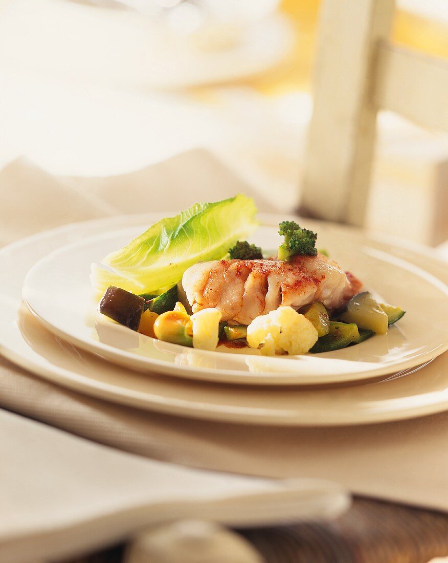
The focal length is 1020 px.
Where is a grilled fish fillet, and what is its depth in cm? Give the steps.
Position in the image: (266, 286)
Endpoints: (185, 289), (360, 282)
Span in pixels = √((360 − 185)² + (289 − 282)²) = 175 px
True span ≈ 10.0 cm
Depth = focal length × true span ÷ span in pixels = 1020 × 10.0 ÷ 175 = 58.3 cm
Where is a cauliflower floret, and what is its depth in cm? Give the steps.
Position in the image: (281, 332)
Endpoints: (247, 332), (317, 332)
Span in pixels = 317 − 247 = 70 px
True span ≈ 3.7 cm
Depth = focal length × true span ÷ span in pixels = 1020 × 3.7 ÷ 70 = 53.9 cm
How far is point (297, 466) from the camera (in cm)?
47.6
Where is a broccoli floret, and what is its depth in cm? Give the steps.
Position in the image: (296, 241)
Endpoints: (278, 232), (317, 251)
Span in pixels = √((317 − 278)² + (251 − 232)²) = 43 px
True span ≈ 2.5 cm
Depth = focal length × true span ÷ span in pixels = 1020 × 2.5 ÷ 43 = 59.3 cm
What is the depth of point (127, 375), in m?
0.506
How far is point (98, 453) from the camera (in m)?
0.463
